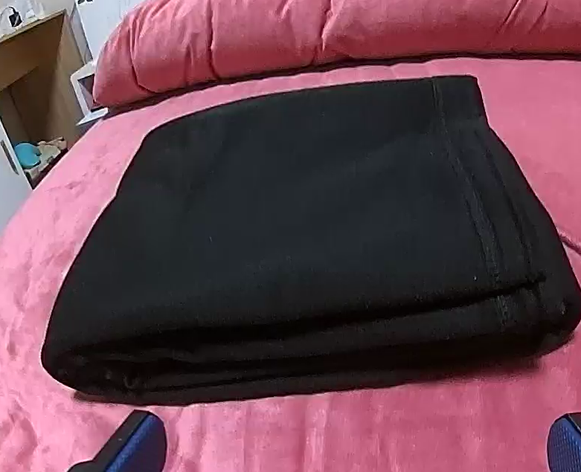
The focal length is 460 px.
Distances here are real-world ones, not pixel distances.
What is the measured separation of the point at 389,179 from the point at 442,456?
0.152 meters

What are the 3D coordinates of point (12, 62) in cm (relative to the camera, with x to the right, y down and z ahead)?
(-129.2, -80.9, 170.0)

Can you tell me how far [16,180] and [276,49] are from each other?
1349 millimetres

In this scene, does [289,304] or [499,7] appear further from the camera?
[499,7]

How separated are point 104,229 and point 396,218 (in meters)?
0.193

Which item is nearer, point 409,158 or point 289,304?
point 289,304

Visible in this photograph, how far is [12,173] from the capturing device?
1.497 meters

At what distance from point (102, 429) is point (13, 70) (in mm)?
2112

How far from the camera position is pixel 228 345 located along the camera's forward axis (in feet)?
0.712

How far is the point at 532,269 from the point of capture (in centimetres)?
18.0

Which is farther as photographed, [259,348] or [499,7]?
[499,7]

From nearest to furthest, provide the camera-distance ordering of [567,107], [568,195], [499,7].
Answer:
[568,195], [567,107], [499,7]

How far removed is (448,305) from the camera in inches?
7.41

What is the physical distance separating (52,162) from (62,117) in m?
0.426

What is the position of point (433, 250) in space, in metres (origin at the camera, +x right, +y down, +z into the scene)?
(0.064, 0.006, 0.200)

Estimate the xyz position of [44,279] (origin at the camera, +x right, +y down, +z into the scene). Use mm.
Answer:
(-231, 34, 380)

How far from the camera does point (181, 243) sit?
0.844ft

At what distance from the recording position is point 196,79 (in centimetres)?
71.8

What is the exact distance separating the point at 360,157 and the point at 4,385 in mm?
310

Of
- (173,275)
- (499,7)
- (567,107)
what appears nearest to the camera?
(173,275)

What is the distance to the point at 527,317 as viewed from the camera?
17.8cm

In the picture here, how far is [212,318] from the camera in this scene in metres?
0.206

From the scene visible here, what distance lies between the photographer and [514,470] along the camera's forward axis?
0.169 metres
